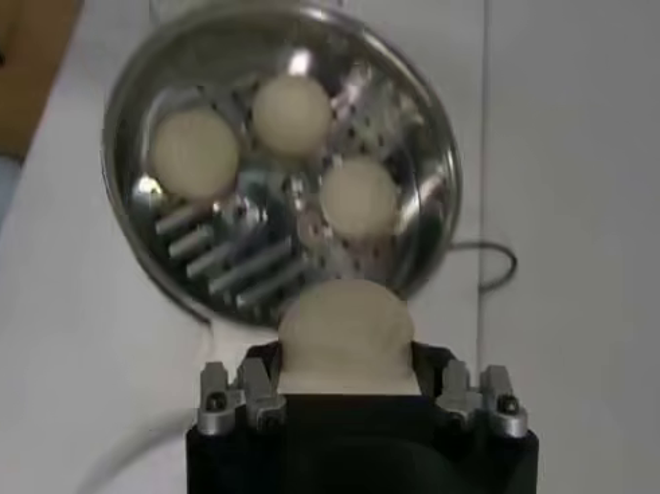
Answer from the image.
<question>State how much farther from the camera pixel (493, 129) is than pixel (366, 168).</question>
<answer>28.8 cm</answer>
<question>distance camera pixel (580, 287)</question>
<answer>65.7 cm</answer>
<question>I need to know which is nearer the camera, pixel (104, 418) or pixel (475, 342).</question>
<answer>pixel (104, 418)</answer>
